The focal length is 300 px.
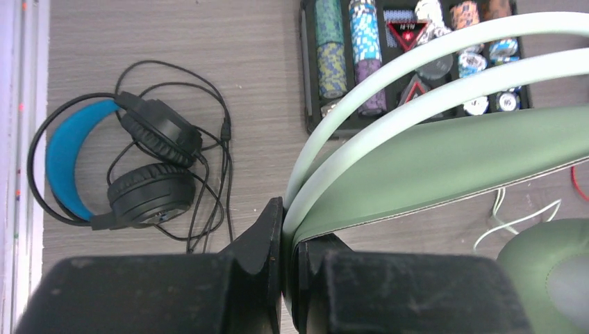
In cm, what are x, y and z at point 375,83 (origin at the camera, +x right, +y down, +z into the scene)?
(2.6, -2.7, 9.5)

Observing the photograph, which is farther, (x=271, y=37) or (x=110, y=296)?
(x=271, y=37)

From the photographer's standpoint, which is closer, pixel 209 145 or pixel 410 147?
pixel 410 147

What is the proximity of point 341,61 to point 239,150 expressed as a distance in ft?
0.628

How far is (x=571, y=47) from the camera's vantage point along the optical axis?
0.512 metres

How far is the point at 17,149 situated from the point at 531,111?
61.8 centimetres

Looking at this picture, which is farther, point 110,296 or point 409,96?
point 409,96

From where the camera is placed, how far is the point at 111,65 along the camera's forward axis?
17.74 inches

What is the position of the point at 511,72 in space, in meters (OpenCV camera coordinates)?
(0.053, -0.024, 0.072)

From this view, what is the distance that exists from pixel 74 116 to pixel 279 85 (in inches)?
11.18

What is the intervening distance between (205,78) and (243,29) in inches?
3.97

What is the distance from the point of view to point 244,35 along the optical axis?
0.473 m

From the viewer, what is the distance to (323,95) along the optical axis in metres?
0.408

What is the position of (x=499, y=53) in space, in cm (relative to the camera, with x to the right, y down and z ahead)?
(30.2, -16.8, 43.6)

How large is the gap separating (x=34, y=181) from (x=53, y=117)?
3.38 inches

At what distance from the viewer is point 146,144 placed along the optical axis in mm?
345

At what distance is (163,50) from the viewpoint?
0.460 metres

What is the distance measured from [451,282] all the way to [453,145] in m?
0.071

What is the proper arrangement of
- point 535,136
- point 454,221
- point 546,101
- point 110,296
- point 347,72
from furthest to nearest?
point 546,101
point 454,221
point 347,72
point 535,136
point 110,296

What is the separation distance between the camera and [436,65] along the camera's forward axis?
0.426 m

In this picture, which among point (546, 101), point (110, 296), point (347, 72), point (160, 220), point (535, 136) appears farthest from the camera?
point (546, 101)

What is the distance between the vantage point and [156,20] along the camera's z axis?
0.466 m

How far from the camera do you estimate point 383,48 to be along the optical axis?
1.405 ft
